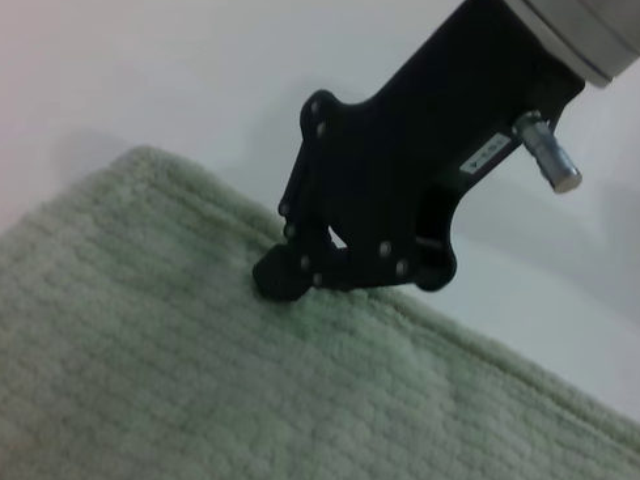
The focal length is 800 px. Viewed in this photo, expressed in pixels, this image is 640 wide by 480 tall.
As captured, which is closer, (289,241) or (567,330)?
(289,241)

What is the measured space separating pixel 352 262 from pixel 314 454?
6.9cm

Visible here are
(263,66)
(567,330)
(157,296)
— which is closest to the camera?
(157,296)

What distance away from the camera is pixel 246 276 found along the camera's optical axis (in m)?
0.32

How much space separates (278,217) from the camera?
349 mm

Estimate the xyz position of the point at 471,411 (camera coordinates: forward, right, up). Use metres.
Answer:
(0.312, 0.060, -0.067)

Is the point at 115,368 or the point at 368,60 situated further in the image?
the point at 368,60

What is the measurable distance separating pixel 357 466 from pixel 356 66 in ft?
0.88

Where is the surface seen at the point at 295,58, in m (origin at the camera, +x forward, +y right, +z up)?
(0.457, -0.014, 0.103)

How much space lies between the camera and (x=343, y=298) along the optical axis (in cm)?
33.3

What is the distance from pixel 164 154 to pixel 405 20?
0.25 meters

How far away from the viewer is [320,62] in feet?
1.52

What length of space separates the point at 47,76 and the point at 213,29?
4.31 inches

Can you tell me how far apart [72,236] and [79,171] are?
4.1 cm

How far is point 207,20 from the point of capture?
0.46 meters

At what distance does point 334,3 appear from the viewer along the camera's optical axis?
1.702 ft

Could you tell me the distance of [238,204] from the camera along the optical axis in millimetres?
345

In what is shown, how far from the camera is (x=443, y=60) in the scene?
22.4 cm

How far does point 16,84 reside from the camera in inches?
14.32

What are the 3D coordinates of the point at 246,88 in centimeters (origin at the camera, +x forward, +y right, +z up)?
(42.1, -3.8, 8.0)

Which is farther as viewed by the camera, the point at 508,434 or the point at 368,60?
the point at 368,60

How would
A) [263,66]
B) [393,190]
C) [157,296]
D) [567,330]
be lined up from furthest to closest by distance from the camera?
[263,66], [567,330], [157,296], [393,190]

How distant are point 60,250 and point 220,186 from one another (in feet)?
0.25
